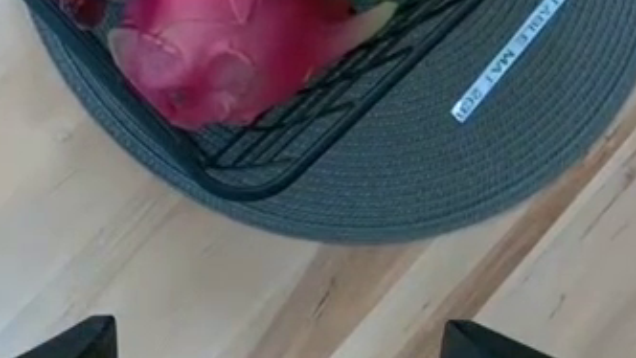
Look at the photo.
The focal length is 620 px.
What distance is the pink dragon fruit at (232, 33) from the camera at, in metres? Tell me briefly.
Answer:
0.247 m.
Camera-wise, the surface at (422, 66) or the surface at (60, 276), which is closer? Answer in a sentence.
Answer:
The surface at (60, 276) is the nearer one.
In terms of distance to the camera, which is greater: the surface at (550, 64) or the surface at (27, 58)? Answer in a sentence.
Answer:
The surface at (550, 64) is the more distant one.
